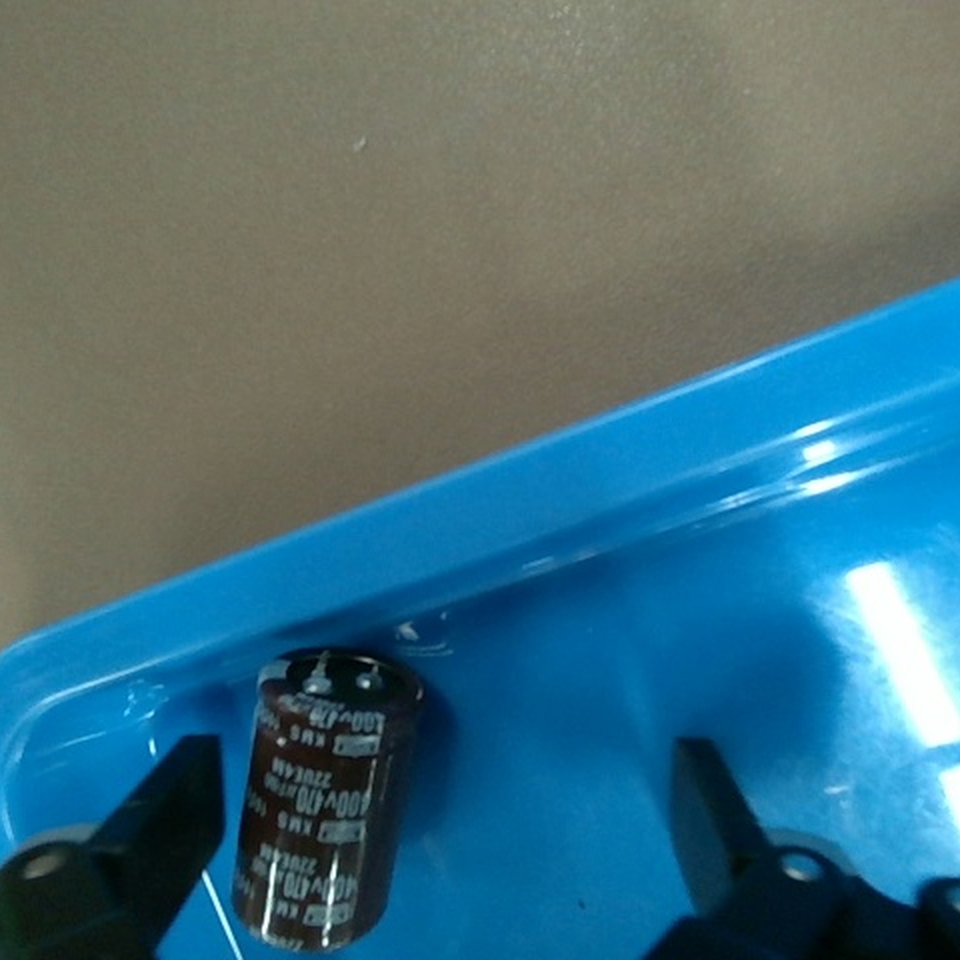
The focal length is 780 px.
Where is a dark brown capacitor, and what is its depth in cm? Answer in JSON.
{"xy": [327, 799], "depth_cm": 12.9}
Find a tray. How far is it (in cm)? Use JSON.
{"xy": [893, 661], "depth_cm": 13.5}
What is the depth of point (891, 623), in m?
0.134
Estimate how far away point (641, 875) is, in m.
0.149
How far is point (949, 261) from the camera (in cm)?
12.6
